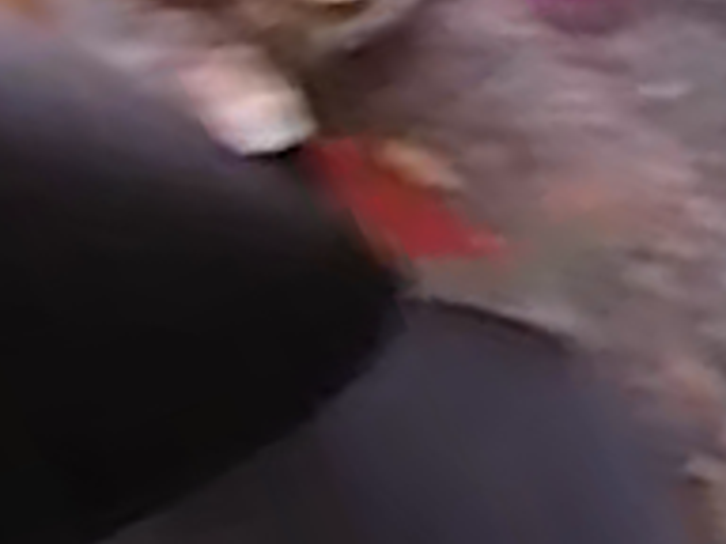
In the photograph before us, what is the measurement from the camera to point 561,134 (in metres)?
1.00

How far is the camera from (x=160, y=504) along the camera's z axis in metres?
0.82

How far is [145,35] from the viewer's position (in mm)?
1011

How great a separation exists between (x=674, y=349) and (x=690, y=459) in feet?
0.15

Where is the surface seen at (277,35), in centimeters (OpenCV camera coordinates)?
(-3.4, -9.5, 100.7)

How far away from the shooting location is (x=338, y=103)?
994 mm

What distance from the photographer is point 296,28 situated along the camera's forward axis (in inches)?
39.55

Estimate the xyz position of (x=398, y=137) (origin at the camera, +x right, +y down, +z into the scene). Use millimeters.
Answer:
(15, -54, 994)

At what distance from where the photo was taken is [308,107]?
0.99 m

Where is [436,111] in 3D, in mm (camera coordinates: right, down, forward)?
(30, -65, 999)

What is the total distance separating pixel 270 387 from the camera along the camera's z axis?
838 mm

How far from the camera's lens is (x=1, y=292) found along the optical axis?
818mm

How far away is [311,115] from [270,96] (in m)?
0.02

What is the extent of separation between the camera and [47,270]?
816 millimetres
